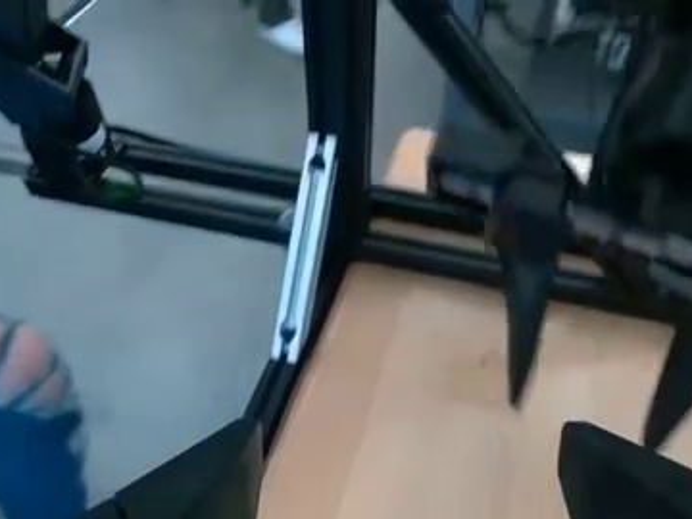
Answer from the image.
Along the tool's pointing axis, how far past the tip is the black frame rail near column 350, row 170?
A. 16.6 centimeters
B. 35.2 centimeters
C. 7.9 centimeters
B
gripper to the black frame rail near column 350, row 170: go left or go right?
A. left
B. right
A
